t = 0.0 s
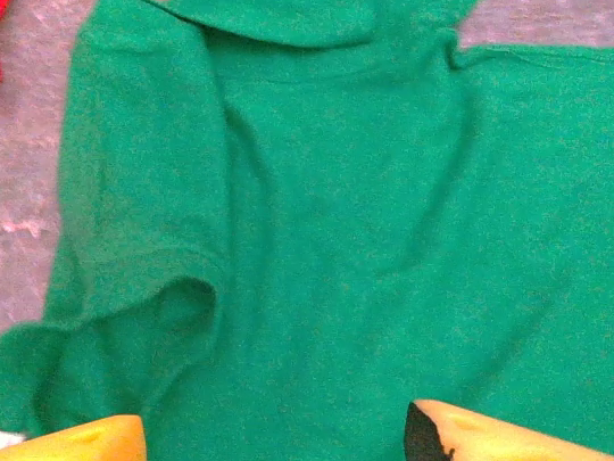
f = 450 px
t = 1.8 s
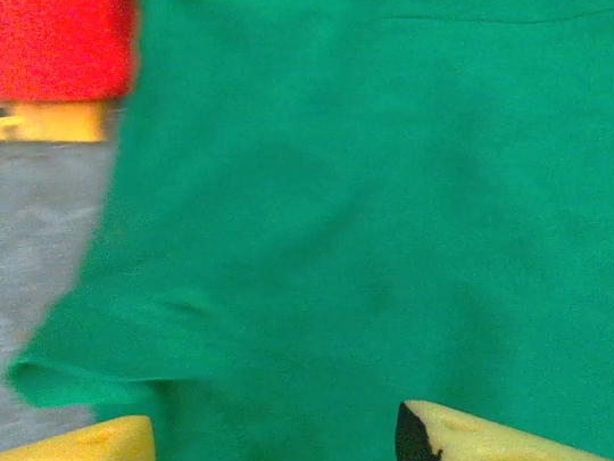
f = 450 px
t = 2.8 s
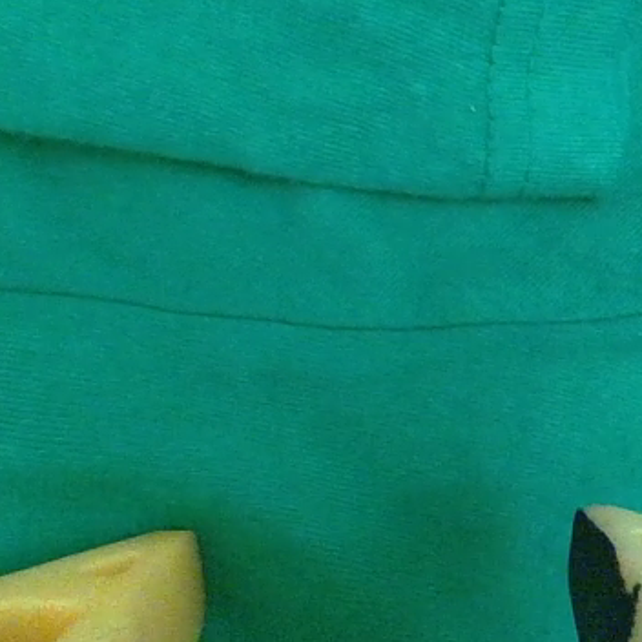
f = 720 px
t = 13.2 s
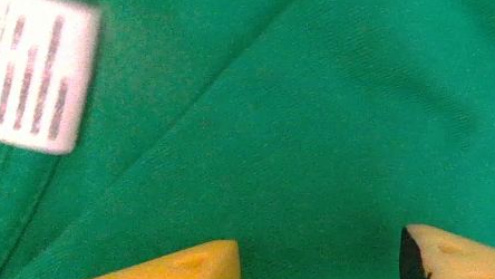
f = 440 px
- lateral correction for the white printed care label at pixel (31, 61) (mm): left 59
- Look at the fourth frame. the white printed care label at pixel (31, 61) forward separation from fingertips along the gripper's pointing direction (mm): 12
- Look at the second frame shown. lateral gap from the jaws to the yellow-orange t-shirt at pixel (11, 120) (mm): left 91
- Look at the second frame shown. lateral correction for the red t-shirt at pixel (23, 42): left
